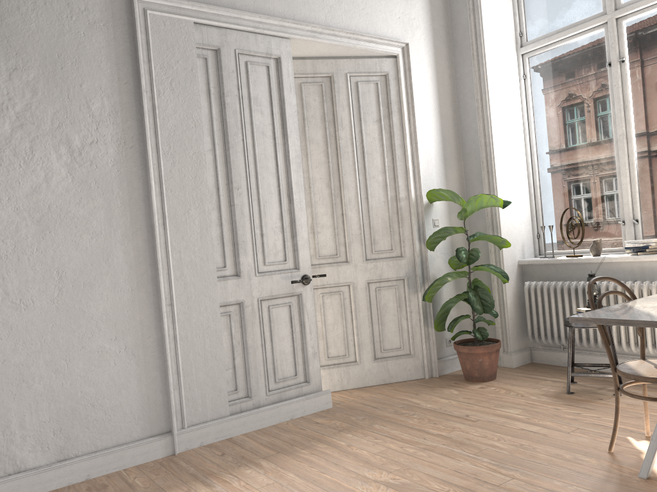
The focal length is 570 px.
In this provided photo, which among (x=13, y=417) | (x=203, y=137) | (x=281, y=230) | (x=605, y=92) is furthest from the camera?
(x=605, y=92)

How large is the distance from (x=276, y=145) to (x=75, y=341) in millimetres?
1926

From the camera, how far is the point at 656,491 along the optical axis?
254cm

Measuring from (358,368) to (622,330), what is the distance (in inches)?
81.6

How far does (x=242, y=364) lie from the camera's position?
3972mm

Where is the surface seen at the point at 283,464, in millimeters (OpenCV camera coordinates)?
(-255, 1224, 3252)

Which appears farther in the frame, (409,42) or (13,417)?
(409,42)

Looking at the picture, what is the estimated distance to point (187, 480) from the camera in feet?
10.3

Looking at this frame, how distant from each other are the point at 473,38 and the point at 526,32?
569mm

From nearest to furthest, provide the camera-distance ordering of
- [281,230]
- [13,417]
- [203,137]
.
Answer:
[13,417] → [203,137] → [281,230]

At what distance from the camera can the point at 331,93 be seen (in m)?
4.82

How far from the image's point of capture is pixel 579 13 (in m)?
4.84

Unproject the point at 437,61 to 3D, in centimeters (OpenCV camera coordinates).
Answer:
(100, -173, 521)

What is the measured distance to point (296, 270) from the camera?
4.25 m

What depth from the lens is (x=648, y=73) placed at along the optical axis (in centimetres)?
443

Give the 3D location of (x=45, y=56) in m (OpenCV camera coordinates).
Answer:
(-1.64, -1.13, 3.29)

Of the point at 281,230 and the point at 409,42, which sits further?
the point at 409,42

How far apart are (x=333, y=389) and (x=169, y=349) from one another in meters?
1.66

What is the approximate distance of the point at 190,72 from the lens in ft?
12.5

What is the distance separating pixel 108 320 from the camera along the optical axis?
343cm

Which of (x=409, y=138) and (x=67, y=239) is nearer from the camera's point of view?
(x=67, y=239)

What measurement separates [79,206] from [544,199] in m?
3.95

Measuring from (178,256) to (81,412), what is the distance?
1087 millimetres
